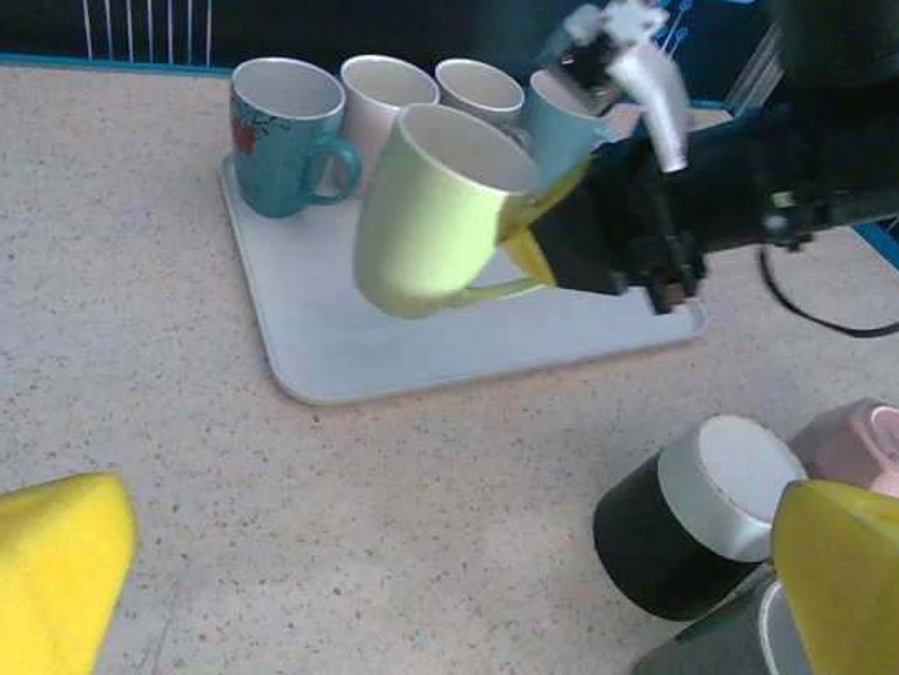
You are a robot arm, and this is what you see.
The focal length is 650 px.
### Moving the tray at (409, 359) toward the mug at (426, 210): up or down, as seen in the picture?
up

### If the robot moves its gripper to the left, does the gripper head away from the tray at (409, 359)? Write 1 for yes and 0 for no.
0

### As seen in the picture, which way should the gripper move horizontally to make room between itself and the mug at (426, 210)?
right

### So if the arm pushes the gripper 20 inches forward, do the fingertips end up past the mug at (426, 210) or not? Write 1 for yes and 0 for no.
1

